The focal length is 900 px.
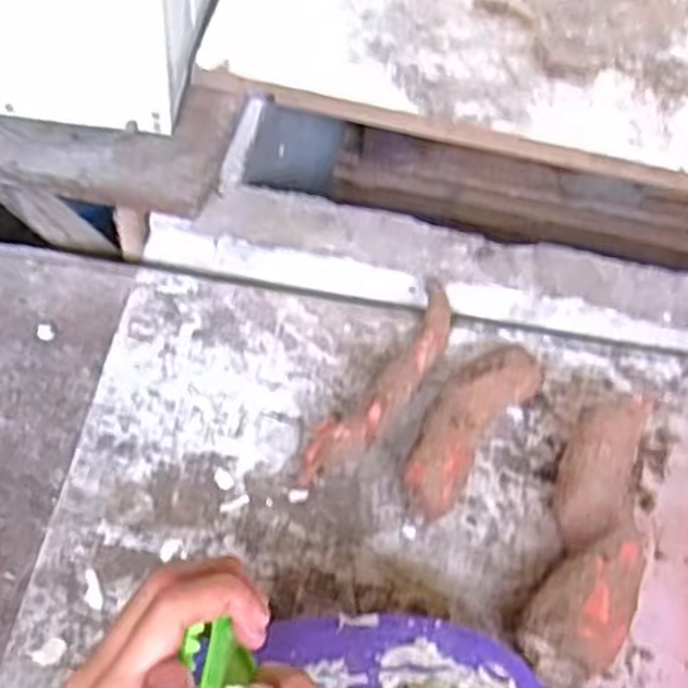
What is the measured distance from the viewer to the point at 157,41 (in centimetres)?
78.8

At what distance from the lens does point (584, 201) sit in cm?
169.7

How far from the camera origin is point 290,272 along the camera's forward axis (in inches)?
32.78

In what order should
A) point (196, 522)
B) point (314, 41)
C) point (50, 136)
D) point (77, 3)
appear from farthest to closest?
point (314, 41) → point (50, 136) → point (77, 3) → point (196, 522)

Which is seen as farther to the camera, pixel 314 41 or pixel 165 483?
pixel 314 41

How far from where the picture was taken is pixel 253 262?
2.749 feet

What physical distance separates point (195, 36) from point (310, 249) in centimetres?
26.1

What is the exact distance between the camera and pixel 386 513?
682 mm

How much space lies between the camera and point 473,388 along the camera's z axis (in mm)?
710

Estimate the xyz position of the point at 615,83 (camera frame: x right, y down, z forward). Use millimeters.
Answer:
(287, -275, 970)

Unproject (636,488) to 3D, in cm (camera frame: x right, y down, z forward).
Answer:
(23.3, 11.5, 72.3)

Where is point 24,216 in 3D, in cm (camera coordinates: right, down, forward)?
(-30.8, -12.3, 86.5)

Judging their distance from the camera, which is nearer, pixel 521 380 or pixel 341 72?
pixel 521 380

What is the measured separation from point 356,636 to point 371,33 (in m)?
0.66

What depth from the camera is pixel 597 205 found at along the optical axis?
169.7 centimetres

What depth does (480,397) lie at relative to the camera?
707 mm

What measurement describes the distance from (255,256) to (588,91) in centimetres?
40.0

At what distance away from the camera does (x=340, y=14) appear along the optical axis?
982 mm

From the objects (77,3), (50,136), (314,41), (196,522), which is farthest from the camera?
(314,41)

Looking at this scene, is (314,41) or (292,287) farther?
(314,41)

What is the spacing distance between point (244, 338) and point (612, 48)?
55.6cm

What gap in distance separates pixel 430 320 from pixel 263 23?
0.39 meters

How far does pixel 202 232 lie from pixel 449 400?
0.29 m
